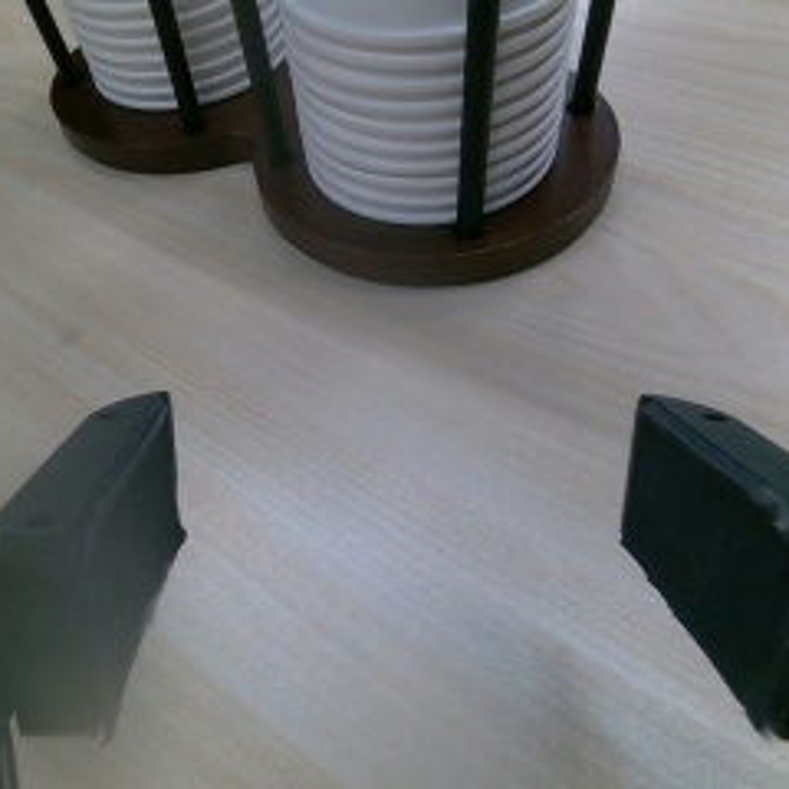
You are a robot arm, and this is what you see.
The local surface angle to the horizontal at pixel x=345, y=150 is 88°.
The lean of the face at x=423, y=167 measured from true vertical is 3°.
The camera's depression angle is 54°.
